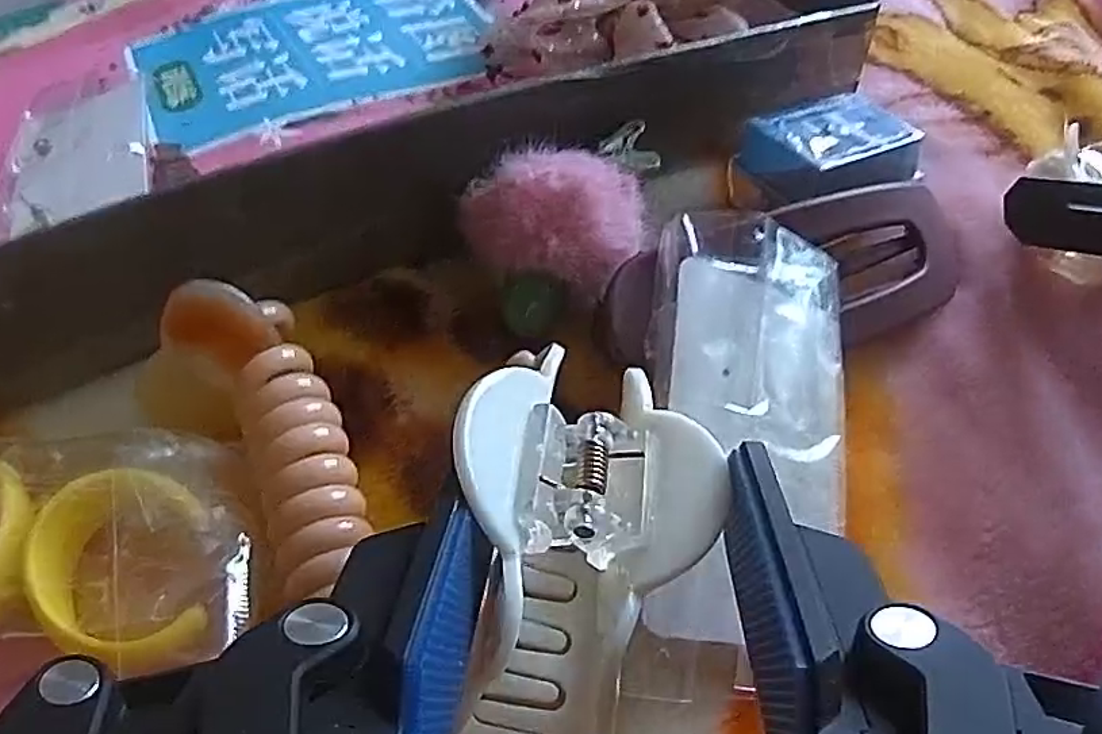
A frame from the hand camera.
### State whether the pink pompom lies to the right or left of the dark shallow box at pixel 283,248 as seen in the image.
Right

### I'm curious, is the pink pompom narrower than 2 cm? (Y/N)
N

